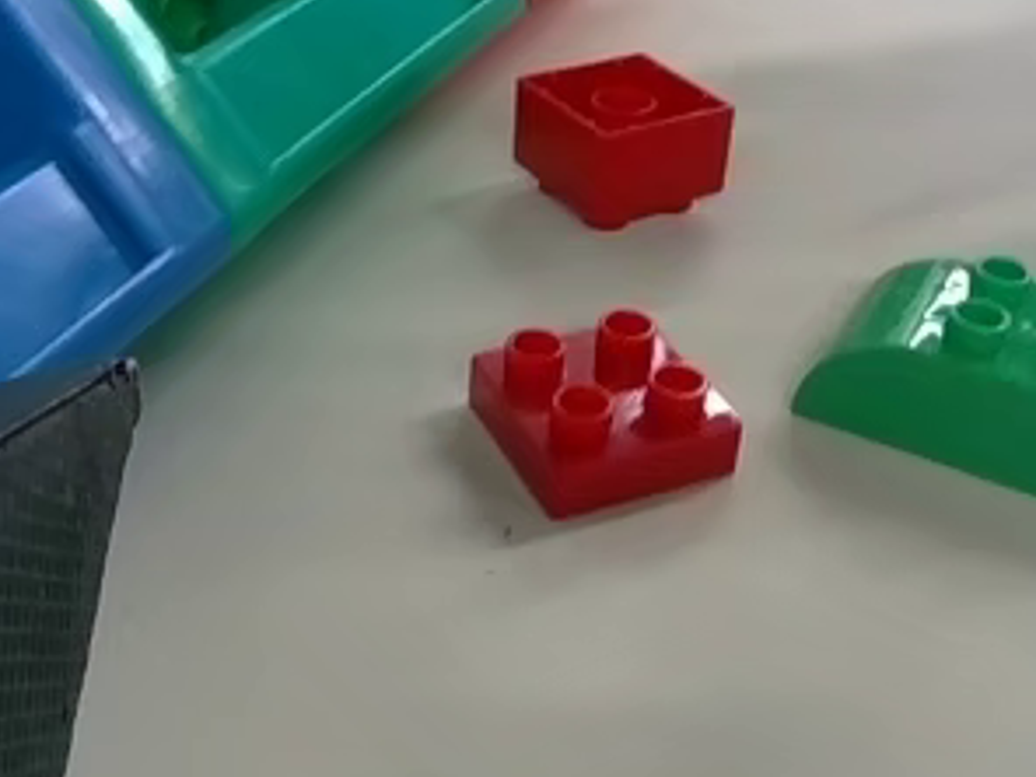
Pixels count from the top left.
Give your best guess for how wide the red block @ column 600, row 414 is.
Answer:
3.8 cm
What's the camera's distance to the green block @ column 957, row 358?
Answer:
23.2 cm
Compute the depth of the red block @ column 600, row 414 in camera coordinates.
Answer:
22.6 cm
